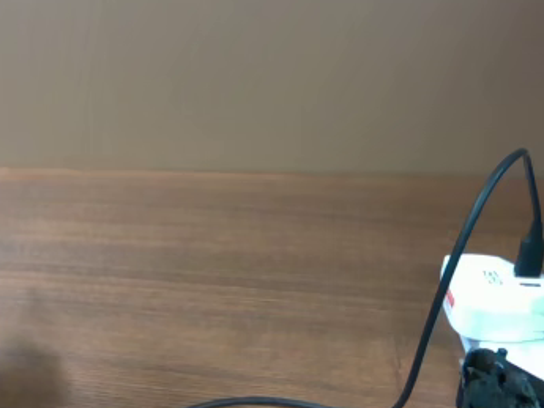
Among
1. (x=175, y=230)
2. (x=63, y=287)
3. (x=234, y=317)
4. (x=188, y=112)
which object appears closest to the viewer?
(x=234, y=317)

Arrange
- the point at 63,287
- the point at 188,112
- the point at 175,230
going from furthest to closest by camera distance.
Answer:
1. the point at 188,112
2. the point at 175,230
3. the point at 63,287

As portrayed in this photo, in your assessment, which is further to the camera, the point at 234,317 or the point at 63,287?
the point at 63,287

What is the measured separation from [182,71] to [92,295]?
0.972 feet

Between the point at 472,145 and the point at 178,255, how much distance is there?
1.222 feet

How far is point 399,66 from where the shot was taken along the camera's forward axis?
584 millimetres

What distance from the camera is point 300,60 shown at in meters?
0.584

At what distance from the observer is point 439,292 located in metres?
0.393

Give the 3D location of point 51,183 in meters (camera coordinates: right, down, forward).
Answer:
(-0.276, -0.025, 0.612)

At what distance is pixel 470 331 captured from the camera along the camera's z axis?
34.4cm

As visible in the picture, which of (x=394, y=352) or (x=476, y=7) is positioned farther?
(x=476, y=7)

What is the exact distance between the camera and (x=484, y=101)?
600 mm

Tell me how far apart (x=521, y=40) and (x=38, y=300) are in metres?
0.547

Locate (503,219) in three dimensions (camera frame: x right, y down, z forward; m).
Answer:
(0.230, 0.015, 0.542)

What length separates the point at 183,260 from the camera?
1.527 ft

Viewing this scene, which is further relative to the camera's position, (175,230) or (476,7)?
(476,7)

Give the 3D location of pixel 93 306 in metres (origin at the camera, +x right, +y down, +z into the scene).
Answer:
(-0.145, 0.083, 0.404)

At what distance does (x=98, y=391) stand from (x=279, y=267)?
0.622ft

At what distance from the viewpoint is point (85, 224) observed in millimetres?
523

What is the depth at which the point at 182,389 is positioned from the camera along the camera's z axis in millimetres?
332

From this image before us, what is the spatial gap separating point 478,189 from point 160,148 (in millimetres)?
380

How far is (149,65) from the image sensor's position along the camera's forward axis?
0.591m

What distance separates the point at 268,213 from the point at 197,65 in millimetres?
195
